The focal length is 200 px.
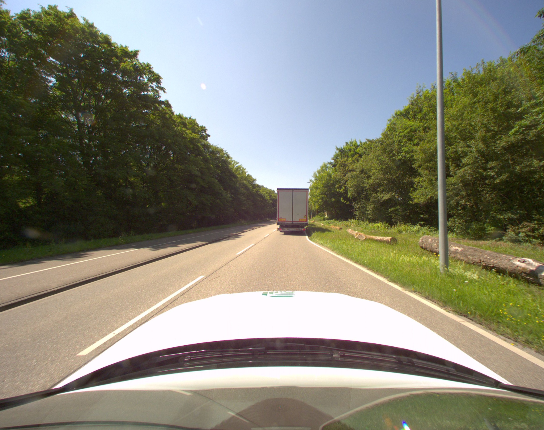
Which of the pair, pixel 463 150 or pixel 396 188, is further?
pixel 396 188

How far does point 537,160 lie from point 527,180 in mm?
905

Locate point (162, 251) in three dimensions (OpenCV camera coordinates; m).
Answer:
(-5.53, 1.80, 9.92)

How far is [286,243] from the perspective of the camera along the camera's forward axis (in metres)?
11.3

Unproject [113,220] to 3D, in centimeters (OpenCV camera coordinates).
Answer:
(-1410, 55, 1766)

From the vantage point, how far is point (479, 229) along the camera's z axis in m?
9.91

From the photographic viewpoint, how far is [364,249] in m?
7.28

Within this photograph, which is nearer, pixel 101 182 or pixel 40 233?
pixel 40 233

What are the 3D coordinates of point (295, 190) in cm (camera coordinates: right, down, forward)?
(158, -180, 1612)

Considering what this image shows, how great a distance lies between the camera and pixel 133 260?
25.7 ft

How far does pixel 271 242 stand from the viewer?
1162cm

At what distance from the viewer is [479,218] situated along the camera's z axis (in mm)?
11849

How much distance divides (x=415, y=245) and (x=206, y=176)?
78.3 feet

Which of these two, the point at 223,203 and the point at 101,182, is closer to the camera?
the point at 101,182

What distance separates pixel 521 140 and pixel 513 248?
14.4ft

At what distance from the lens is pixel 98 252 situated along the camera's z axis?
9408 mm

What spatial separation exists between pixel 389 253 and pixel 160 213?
2796 cm

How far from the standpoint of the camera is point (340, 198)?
3329 cm

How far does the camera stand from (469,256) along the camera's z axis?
5326mm

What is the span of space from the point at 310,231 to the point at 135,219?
15989 millimetres

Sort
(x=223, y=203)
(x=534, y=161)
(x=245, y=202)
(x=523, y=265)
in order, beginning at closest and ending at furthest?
(x=523, y=265) < (x=534, y=161) < (x=223, y=203) < (x=245, y=202)

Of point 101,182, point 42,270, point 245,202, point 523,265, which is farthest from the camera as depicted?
point 245,202

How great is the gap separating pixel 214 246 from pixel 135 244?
4863mm
